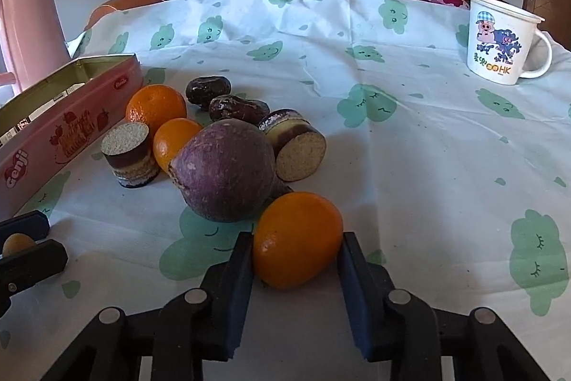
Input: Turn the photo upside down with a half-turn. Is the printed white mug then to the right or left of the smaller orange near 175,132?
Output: Left
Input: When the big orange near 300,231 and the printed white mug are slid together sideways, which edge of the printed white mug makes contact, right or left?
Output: Left
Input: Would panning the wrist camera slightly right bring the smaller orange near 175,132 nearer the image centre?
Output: No
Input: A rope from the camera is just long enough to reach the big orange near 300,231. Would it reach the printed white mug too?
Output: No
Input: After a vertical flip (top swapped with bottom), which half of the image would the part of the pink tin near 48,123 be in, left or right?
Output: Left
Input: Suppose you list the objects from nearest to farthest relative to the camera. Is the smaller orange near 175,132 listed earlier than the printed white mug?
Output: Yes
